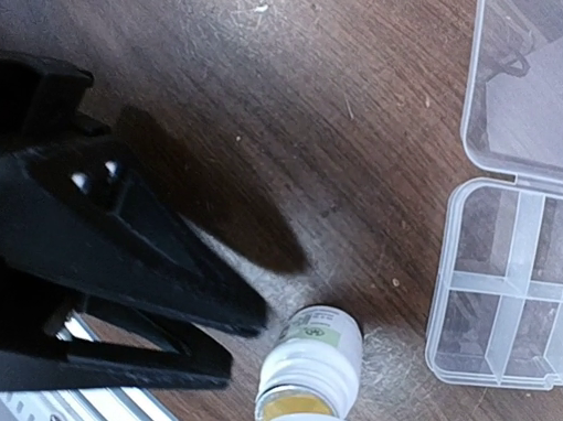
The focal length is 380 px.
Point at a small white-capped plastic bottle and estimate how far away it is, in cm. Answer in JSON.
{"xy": [310, 374], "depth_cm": 9.6}
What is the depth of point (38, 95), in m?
0.070
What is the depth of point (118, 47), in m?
0.122
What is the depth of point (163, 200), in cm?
11.0
